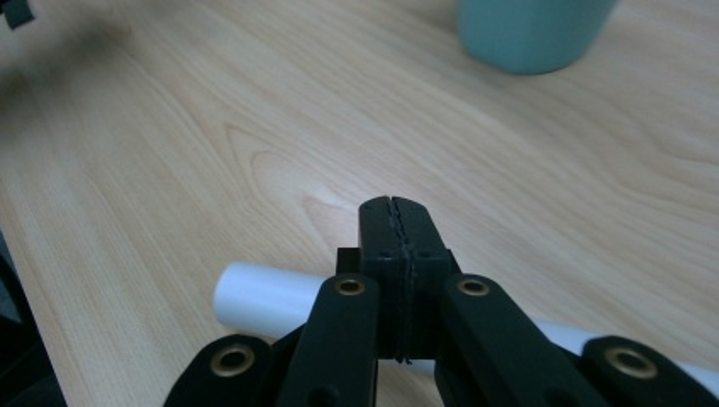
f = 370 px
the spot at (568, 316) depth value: 0.133 m.
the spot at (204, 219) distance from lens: 0.181 m.
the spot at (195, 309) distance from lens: 0.159 m.
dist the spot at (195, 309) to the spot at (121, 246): 0.057 m.
